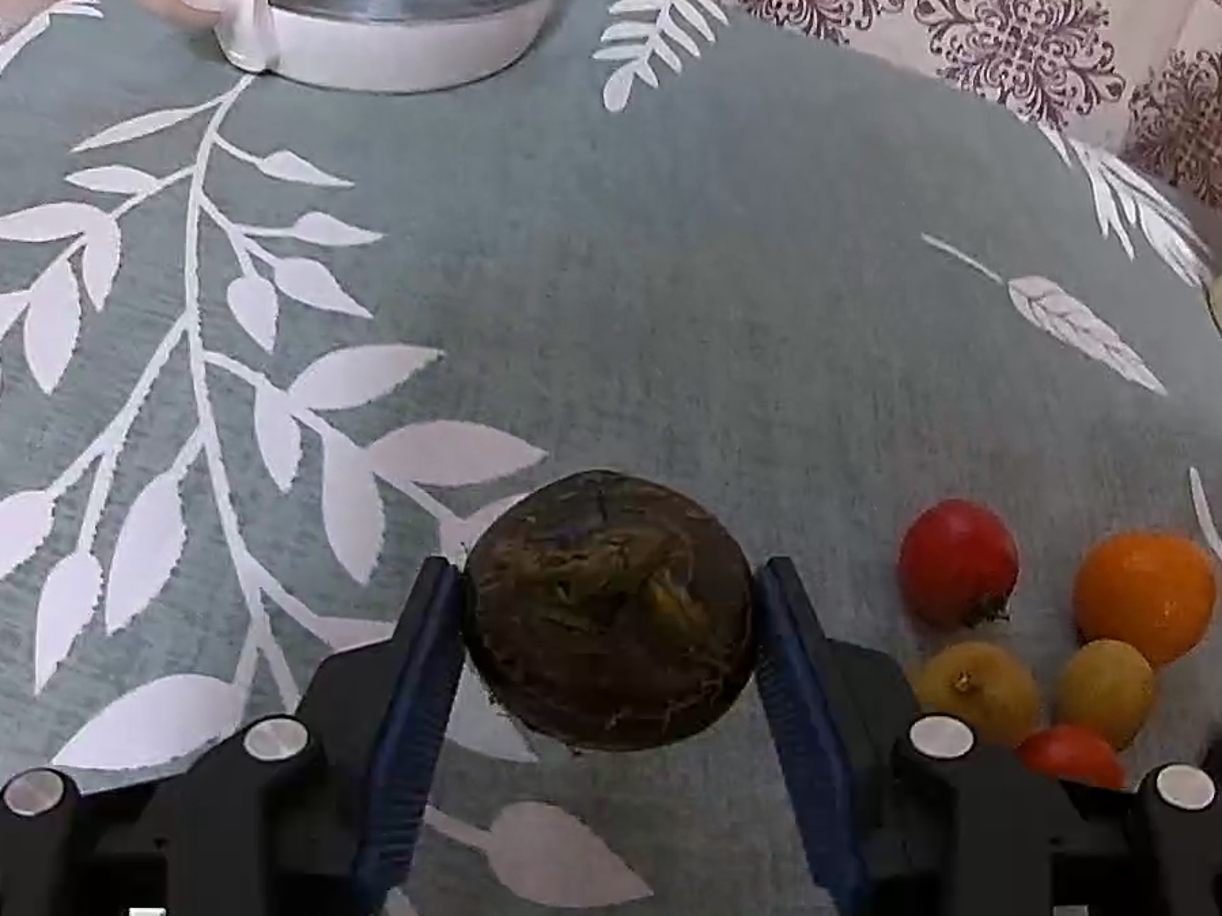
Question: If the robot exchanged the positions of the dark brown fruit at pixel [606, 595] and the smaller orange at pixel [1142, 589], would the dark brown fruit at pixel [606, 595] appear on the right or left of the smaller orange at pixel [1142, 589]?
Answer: right

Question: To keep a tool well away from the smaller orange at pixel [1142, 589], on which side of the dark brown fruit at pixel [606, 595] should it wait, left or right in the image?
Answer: left

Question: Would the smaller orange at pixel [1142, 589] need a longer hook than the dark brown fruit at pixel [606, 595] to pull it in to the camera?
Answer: yes

